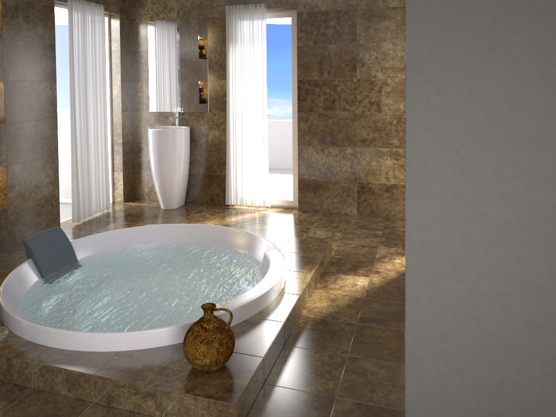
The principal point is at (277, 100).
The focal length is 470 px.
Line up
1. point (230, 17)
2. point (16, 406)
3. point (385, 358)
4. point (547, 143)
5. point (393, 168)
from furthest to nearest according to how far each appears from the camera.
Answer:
point (230, 17) → point (393, 168) → point (385, 358) → point (16, 406) → point (547, 143)

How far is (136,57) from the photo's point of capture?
221 inches

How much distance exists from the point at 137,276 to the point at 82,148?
200 cm

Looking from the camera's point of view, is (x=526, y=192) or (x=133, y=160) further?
(x=133, y=160)

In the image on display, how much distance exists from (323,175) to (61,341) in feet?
10.3

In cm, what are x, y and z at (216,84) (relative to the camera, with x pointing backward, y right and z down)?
(-532, -69, -18)

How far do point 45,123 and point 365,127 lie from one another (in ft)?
10.2

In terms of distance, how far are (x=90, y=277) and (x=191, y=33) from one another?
9.73ft

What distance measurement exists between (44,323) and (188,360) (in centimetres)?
105

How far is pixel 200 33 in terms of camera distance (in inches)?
210

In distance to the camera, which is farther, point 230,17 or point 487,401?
point 230,17

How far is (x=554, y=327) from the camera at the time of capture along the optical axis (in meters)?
0.94

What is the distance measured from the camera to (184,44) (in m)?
5.41

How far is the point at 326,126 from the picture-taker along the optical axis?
4.95 metres

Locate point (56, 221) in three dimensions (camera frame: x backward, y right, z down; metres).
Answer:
(-4.51, -2.13, 1.16)

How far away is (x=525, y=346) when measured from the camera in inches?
37.6

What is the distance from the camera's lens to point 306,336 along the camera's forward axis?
2564 mm

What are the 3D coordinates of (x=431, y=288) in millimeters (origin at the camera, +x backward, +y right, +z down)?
(-1008, 331, 404)

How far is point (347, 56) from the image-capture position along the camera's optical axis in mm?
4864

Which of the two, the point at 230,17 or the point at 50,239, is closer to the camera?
the point at 50,239

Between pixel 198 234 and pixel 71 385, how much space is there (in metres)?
1.84

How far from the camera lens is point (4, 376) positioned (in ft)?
7.21

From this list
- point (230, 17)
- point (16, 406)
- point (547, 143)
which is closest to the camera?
point (547, 143)
